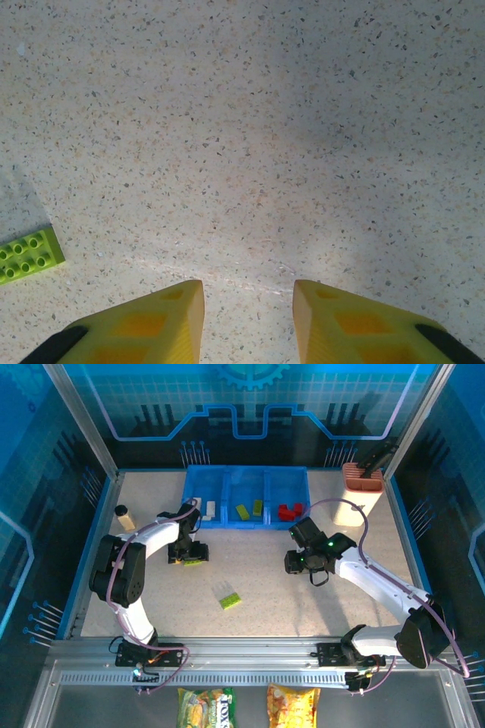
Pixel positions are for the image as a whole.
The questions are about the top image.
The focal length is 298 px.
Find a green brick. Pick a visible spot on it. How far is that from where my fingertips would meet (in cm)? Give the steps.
Where the fingertips would meet: pixel (248, 295), depth: about 9.3 cm
Green brick: pixel (29, 256), depth: about 24.0 cm
Ahead = object depth - fingertip depth = 24.0 - 9.3 = 14.7 cm
Right of the fingertips: about -17.6 cm
Down from the fingertips: about 2.3 cm
Total distance = sqrt(ahead^2 + right^2 + down^2) = sqrt(14.7^2 + (-17.6)^2 + 2.3^2) = 23.0 cm
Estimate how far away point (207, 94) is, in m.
0.21
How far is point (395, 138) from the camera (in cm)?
19.3
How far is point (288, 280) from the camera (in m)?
0.21
